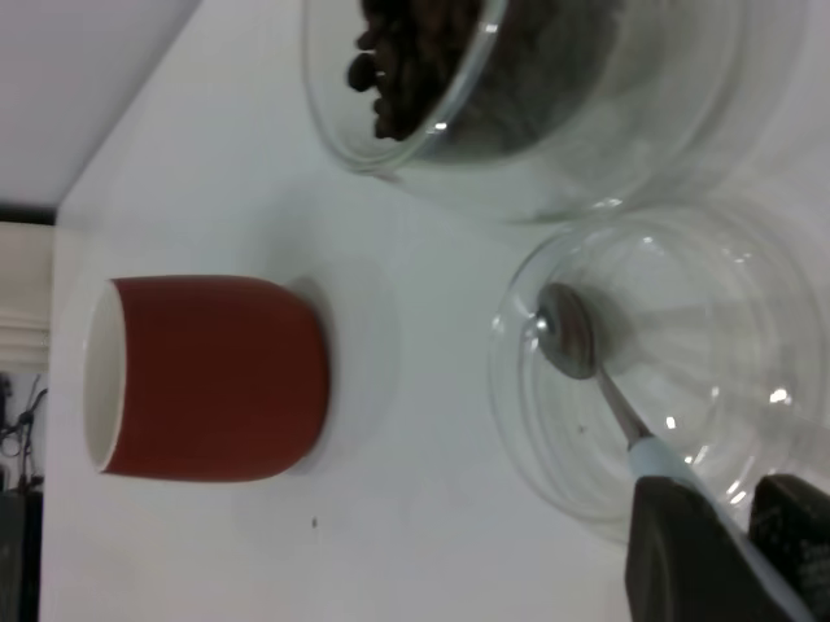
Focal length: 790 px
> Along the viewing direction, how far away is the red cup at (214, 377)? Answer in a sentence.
Along the camera's viewing axis, the red cup at (214, 377) is 31.4 centimeters out.
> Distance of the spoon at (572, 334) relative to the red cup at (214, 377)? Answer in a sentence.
The actual distance between the red cup at (214, 377) and the spoon at (572, 334) is close to 15.8 centimeters.
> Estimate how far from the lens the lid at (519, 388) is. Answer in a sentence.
In this image, the depth of the lid at (519, 388) is roughly 24.1 centimeters.
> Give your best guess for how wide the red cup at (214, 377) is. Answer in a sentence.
The red cup at (214, 377) measures 11.4 centimeters across.
